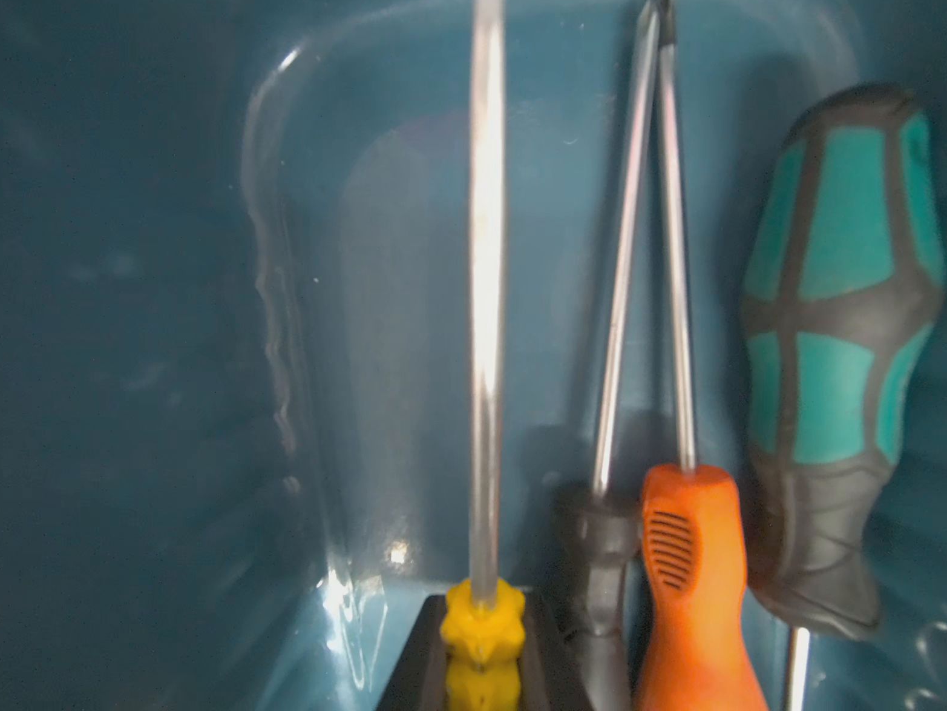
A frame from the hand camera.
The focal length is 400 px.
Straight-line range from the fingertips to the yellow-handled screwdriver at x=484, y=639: 0.024 m.
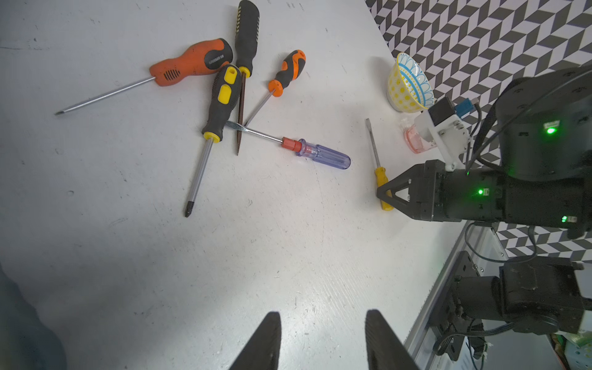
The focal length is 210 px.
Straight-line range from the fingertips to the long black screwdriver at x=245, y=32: 0.289 m.
